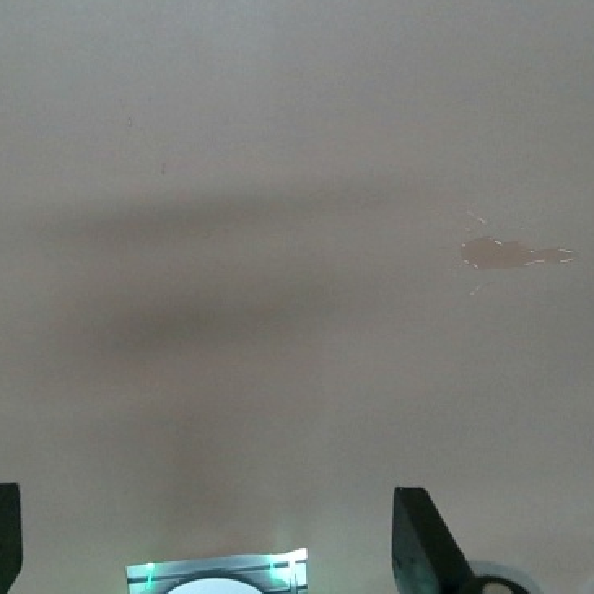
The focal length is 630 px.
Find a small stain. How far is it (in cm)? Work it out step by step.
Location: (511, 254)
Edges: (461, 253), (572, 253)
Apparent size = 572 - 461 = 111 px
Real size ≈ 10.7 cm
Distance from the camera = focal length × real size / apparent size = 630 × 10.7 / 111 = 60.7 cm
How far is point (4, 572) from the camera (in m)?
0.14
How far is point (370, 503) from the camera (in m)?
0.67
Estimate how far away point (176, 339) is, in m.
0.59
